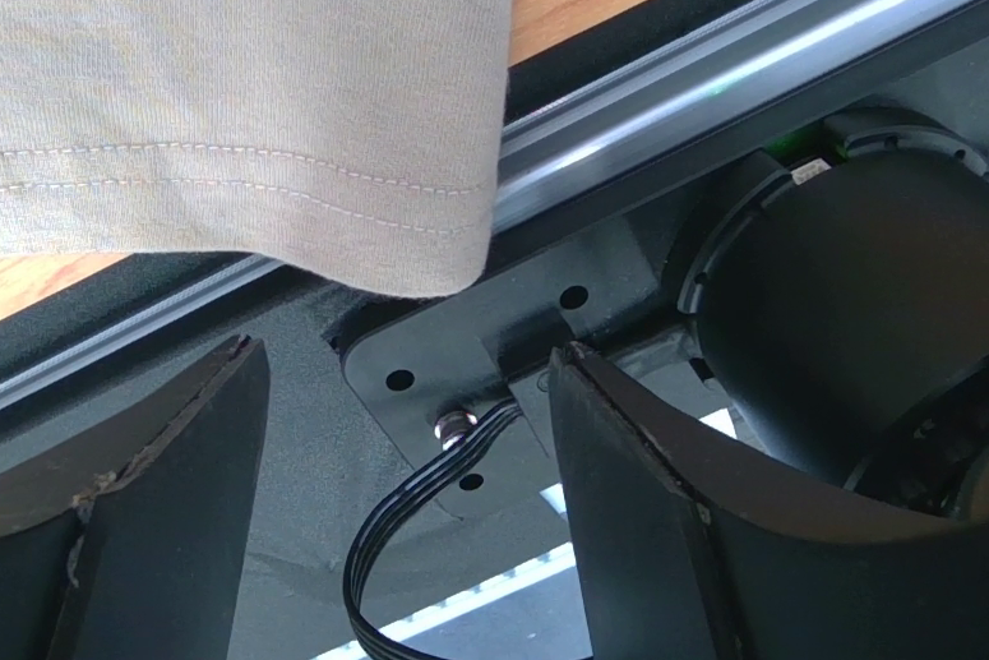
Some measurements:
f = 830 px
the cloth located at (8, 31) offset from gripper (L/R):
Left 6.3 cm.
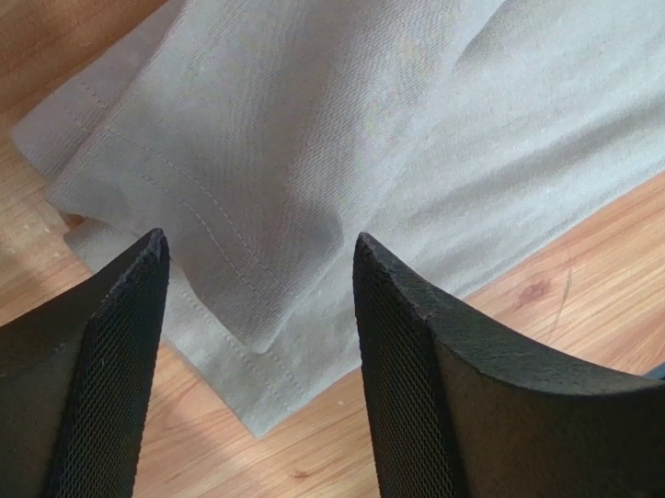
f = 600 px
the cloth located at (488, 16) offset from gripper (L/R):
Right 6.2 cm.
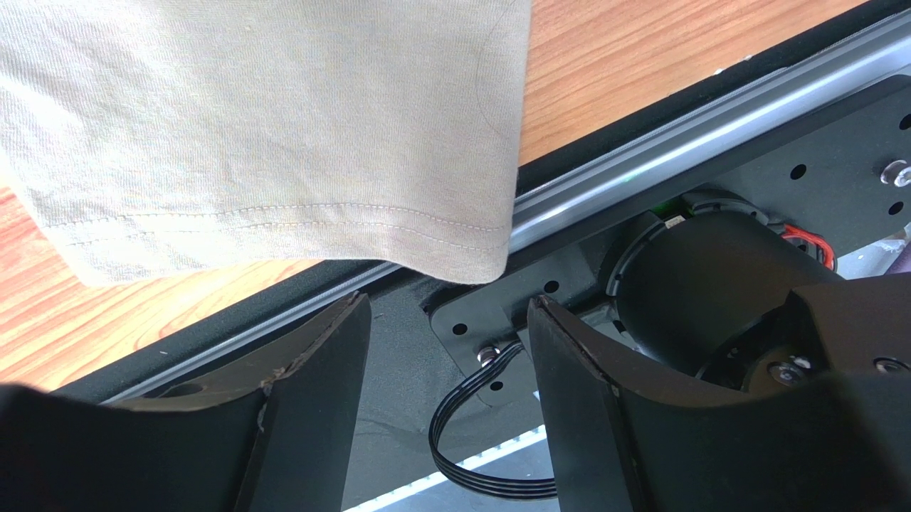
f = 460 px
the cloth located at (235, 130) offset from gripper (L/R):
Left 6.6 cm.
